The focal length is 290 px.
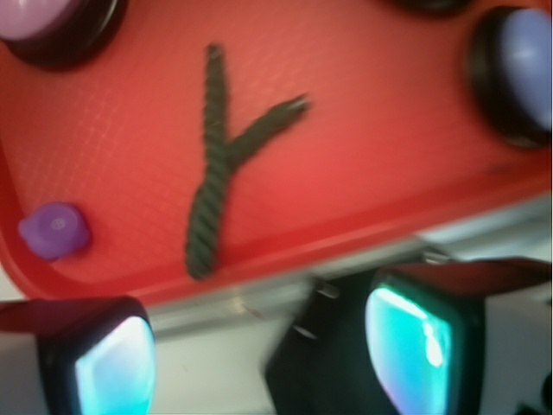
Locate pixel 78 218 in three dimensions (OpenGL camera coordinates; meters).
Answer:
(-0.104, -0.004, -0.157)

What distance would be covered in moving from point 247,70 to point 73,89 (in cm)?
10.3

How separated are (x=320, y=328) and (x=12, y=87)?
238mm

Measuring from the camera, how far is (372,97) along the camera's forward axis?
0.15 m

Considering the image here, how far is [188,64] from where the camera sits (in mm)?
153

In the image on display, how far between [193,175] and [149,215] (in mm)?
35

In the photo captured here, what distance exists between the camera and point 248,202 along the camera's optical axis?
0.16 meters

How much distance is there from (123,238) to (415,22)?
0.674 feet

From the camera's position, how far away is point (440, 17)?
143 mm

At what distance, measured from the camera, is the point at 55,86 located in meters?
0.16

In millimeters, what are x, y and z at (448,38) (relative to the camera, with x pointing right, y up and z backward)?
(102, 95, -145)

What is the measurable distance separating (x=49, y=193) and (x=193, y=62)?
0.12 m

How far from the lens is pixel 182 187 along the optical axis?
0.16 meters

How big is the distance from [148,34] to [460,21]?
17.4 centimetres

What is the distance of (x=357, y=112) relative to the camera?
15.1cm

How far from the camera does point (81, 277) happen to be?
0.556ft

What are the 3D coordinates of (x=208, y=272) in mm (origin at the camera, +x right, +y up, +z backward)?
(-29, -33, -154)

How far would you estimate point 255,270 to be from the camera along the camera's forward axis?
0.15m
